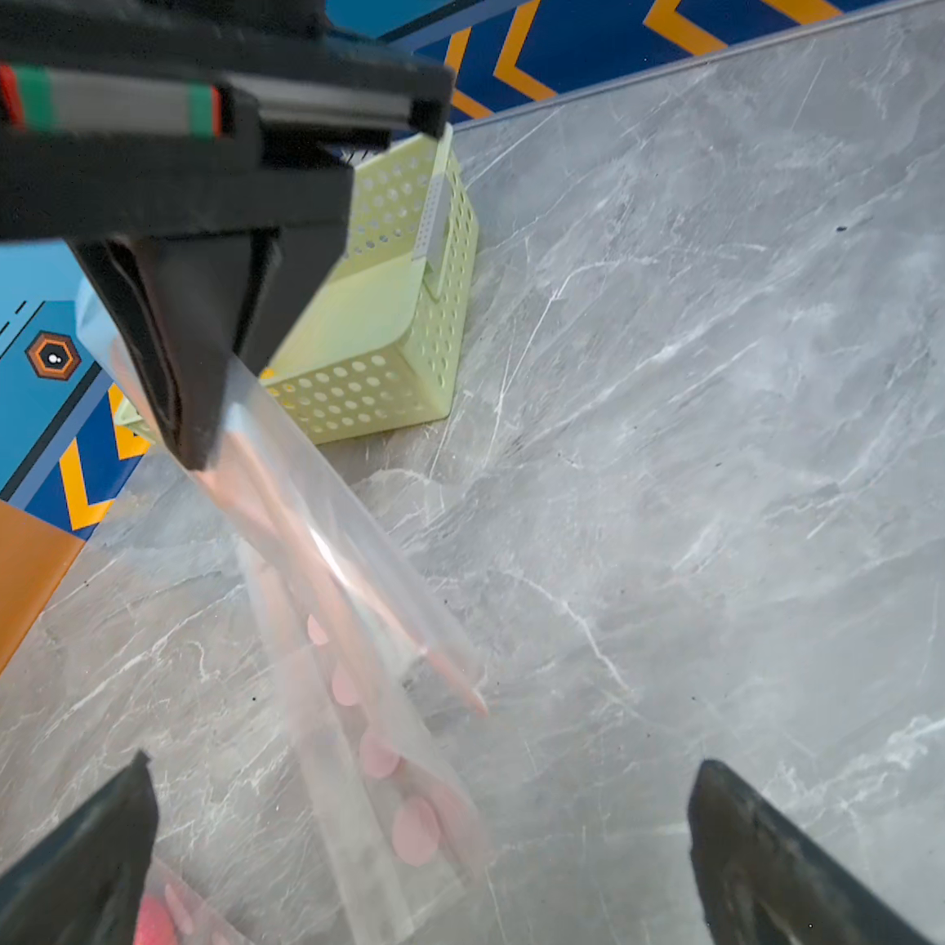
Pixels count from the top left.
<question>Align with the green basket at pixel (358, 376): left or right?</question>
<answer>left</answer>
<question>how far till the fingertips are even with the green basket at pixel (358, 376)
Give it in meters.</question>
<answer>0.277 metres</answer>
